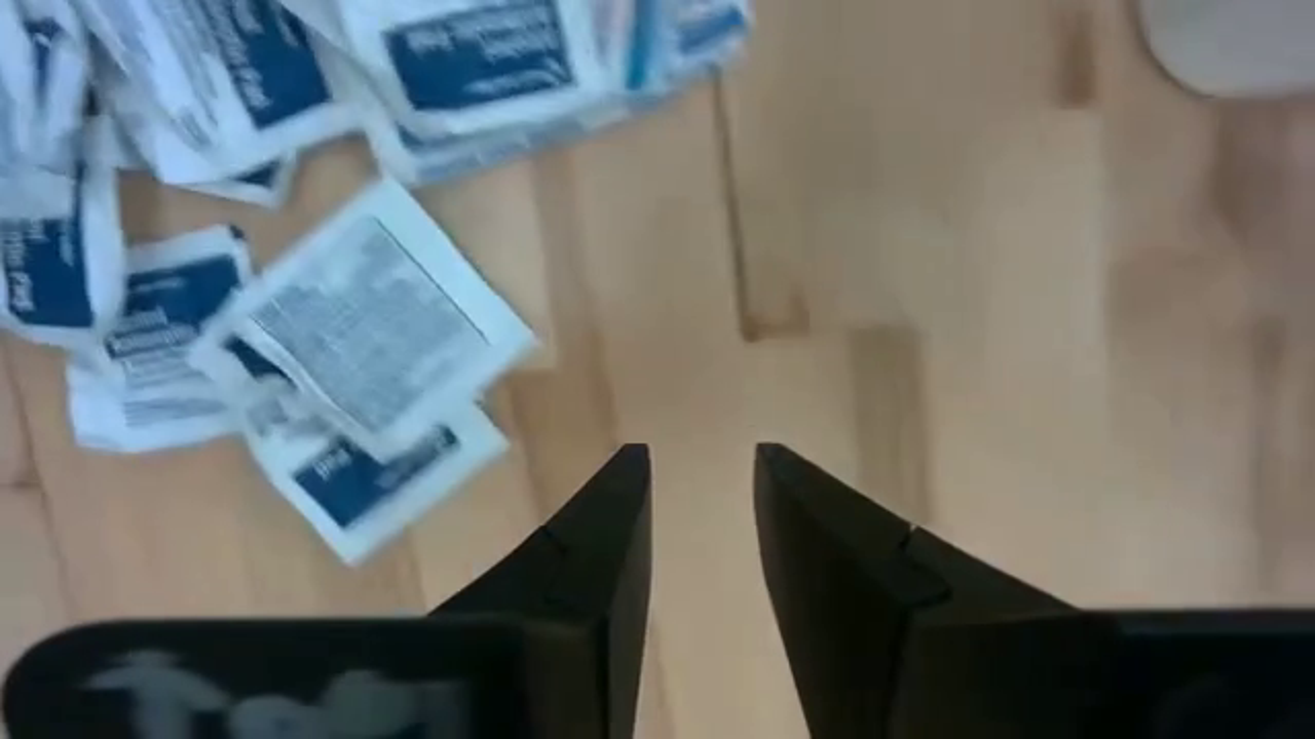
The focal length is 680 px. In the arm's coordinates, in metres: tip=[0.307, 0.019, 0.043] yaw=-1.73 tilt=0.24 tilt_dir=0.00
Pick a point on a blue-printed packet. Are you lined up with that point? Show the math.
Blue-printed packet: pixel (62, 235)
Where the gripper would land: (708, 419)
Gap right in the image ~ -0.141 m
Gap up in the image ~ 0.042 m
Image right, in the arm's axes = (cos(yaw), sin(yaw)) = (cos(-1.73), sin(-1.73)) = (-0.159, -0.987)
Image up, in the arm's axes = (-sin(yaw), cos(yaw)) = (0.987, -0.159)
Move = gap right * image right + gap up * image up = -0.141 * (-0.159, -0.987) + 0.042 * (0.987, -0.159) = (0.064, 0.132) m
Goal = tip + move = (0.307, 0.019) + (0.064, 0.132) = (0.371, 0.151) m
Distance to move = sqrt(0.064**2 + 0.132**2) = 0.147 m
Lined up (within 0.02 m)? 0.147 >= 0.02, so no
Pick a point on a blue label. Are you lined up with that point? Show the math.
Blue label: pixel (477, 58)
Where the gripper would land: (708, 419)
Gap right in the image ~ -0.050 m
Gap up in the image ~ 0.079 m
Image right, in the arm's axes = (cos(yaw), sin(yaw)) = (cos(-1.73), sin(-1.73)) = (-0.159, -0.987)
Image up, in the arm's axes = (-sin(yaw), cos(yaw)) = (0.987, -0.159)
Move = gap right * image right + gap up * image up = -0.050 * (-0.159, -0.987) + 0.079 * (0.987, -0.159) = (0.086, 0.037) m
Goal = tip + move = (0.307, 0.019) + (0.086, 0.037) = (0.393, 0.056) m
Distance to move = sqrt(0.086**2 + 0.037**2) = 0.094 m
Lined up (within 0.02 m)? 0.094 >= 0.02, so no
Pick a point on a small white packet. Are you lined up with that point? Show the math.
Small white packet: pixel (148, 407)
Where the gripper would land: (708, 419)
Gap right in the image ~ -0.133 m
Gap up in the image ~ 0.003 m
Image right, in the arm's axes = (cos(yaw), sin(yaw)) = (cos(-1.73), sin(-1.73)) = (-0.159, -0.987)
Image up, in the arm's axes = (-sin(yaw), cos(yaw)) = (0.987, -0.159)
Move = gap right * image right + gap up * image up = -0.133 * (-0.159, -0.987) + 0.003 * (0.987, -0.159) = (0.024, 0.131) m
Goal = tip + move = (0.307, 0.019) + (0.024, 0.131) = (0.331, 0.150) m
Distance to move = sqrt(0.024**2 + 0.131**2) = 0.133 m
Lined up (within 0.02 m)? 0.133 >= 0.02, so no
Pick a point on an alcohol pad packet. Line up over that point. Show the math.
Alcohol pad packet: pixel (216, 93)
Where the gripper would land: (708, 419)
Gap right in the image ~ -0.108 m
Gap up in the image ~ 0.073 m
Image right, in the arm's axes = (cos(yaw), sin(yaw)) = (cos(-1.73), sin(-1.73)) = (-0.159, -0.987)
Image up, in the arm's axes = (-sin(yaw), cos(yaw)) = (0.987, -0.159)
Move = gap right * image right + gap up * image up = -0.108 * (-0.159, -0.987) + 0.073 * (0.987, -0.159) = (0.089, 0.095) m
Goal = tip + move = (0.307, 0.019) + (0.089, 0.095) = (0.396, 0.114) m
Distance to move = sqrt(0.089**2 + 0.095**2) = 0.130 m
Already lined up (within 0.02 m)? 0.130 >= 0.02, so no
